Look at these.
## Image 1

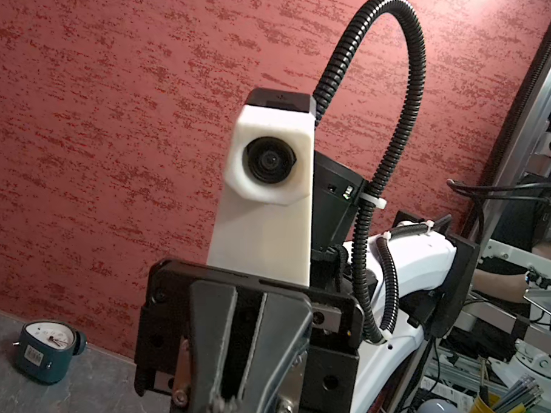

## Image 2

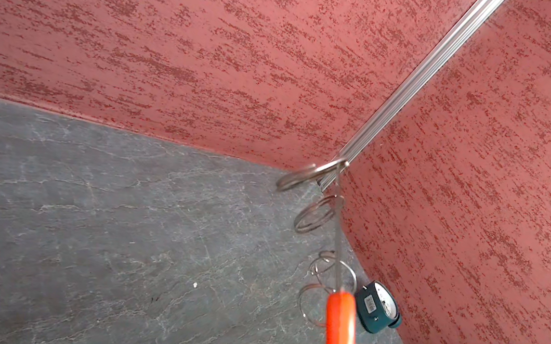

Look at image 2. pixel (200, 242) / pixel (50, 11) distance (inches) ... 13.5
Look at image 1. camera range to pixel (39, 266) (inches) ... 29.6
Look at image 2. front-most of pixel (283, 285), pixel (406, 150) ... pixel (283, 285)
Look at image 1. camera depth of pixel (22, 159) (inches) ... 27.8
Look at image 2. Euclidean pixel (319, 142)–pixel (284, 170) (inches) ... 4.7
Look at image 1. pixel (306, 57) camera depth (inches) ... 27.7
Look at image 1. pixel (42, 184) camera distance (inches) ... 28.3
